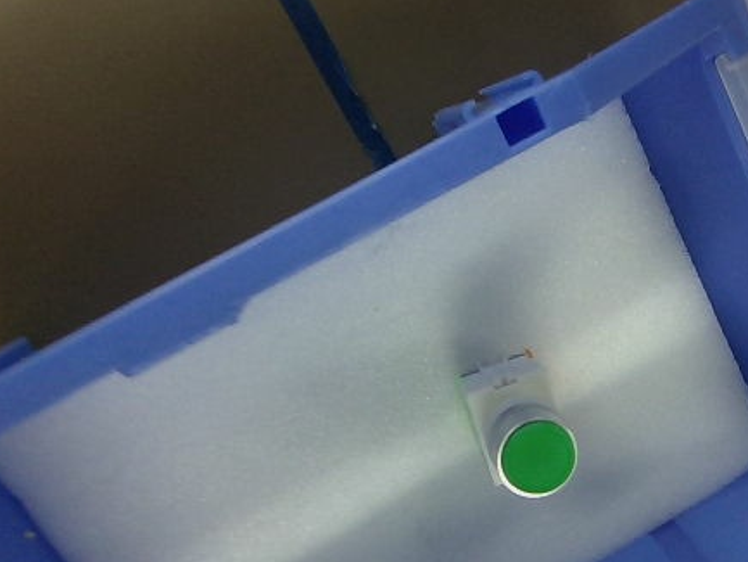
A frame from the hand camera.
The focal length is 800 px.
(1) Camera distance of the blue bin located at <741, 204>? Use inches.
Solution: 11.2
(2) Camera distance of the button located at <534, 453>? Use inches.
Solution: 11.9
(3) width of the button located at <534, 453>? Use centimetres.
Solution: 3.0
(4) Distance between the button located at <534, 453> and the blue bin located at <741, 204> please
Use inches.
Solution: 4.7
